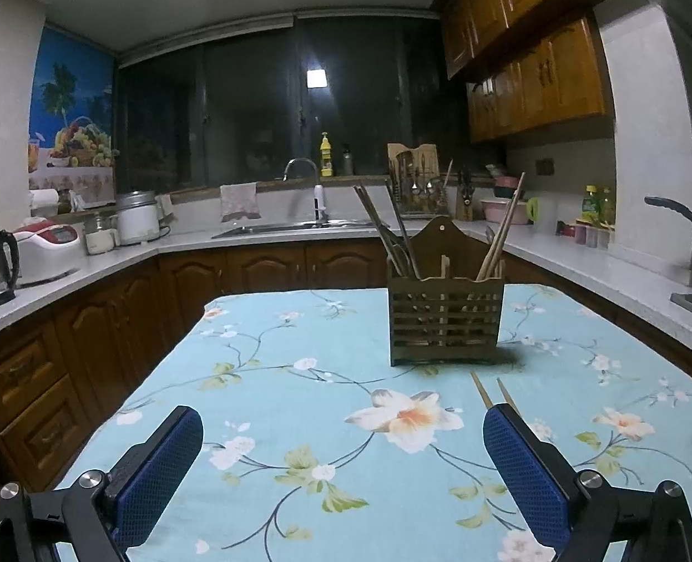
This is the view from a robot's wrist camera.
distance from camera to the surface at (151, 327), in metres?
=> 1.35
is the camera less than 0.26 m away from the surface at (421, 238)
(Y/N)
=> N
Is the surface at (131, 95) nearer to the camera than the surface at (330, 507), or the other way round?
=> surface at (330, 507)
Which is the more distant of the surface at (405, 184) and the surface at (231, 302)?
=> surface at (405, 184)
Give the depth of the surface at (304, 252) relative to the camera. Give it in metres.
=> 1.45
